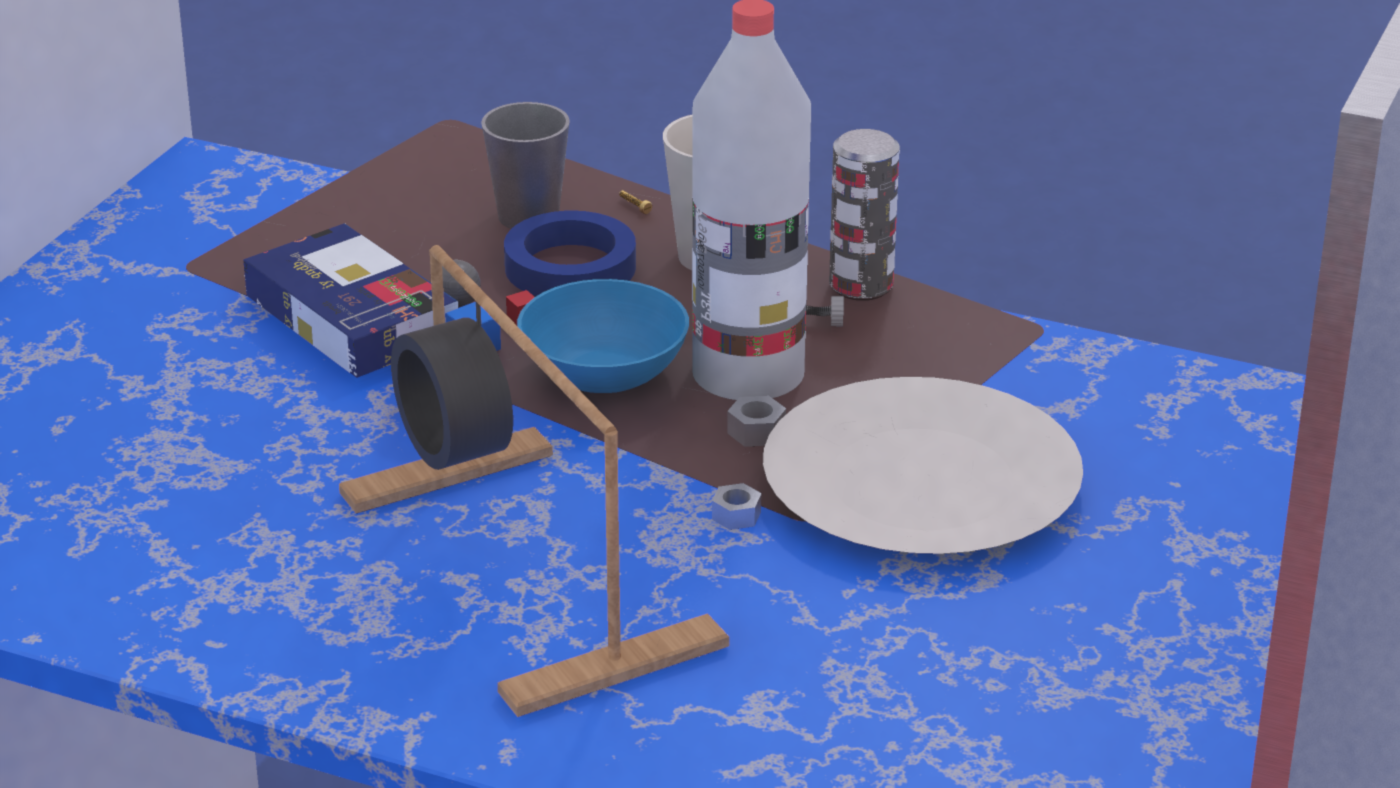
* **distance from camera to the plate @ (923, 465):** 2.16 meters
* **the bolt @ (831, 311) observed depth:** 2.32 meters
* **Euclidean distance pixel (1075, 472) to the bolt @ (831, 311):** 0.29 meters
